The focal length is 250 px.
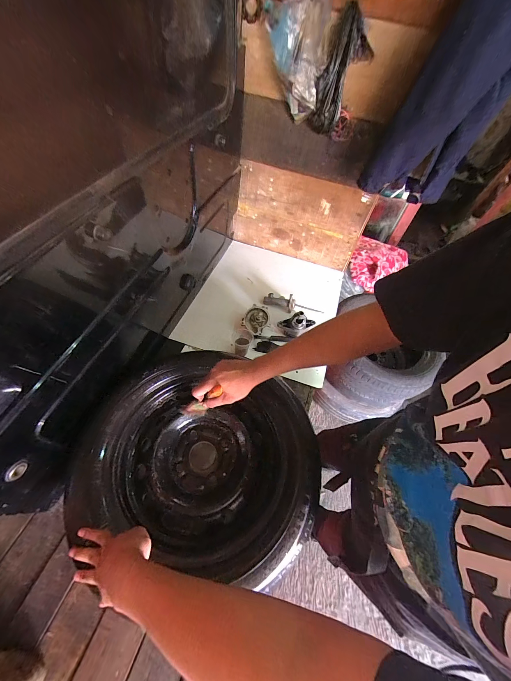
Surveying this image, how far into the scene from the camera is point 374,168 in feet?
2.475

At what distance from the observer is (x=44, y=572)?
21.60 inches

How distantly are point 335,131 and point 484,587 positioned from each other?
3.370ft

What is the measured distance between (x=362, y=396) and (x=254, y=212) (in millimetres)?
984

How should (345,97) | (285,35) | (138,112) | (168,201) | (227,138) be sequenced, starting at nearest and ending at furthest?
(285,35) → (345,97) → (227,138) → (138,112) → (168,201)

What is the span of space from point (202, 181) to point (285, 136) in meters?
0.372

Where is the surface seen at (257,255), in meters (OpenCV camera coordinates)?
(0.011, -0.402, 1.197)

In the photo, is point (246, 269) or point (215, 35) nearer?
point (215, 35)

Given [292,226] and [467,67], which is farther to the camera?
[292,226]

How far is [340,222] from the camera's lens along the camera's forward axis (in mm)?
1019

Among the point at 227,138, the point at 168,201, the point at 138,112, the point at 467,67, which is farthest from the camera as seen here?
the point at 168,201

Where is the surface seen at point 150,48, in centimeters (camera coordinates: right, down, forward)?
(-32.3, -89.5, 77.7)

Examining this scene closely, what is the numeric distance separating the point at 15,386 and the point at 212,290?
2.393ft

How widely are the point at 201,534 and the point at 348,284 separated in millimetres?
1798

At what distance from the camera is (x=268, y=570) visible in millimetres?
448

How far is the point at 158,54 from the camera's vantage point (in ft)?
2.564

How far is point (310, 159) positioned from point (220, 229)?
48.4 cm

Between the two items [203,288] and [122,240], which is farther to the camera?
[122,240]

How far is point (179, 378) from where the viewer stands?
0.639 m

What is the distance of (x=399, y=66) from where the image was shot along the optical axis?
702 millimetres

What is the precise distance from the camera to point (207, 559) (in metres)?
0.459

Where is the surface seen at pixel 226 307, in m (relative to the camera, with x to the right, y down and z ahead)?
(-0.116, -0.131, 1.020)

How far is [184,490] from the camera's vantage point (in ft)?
1.834
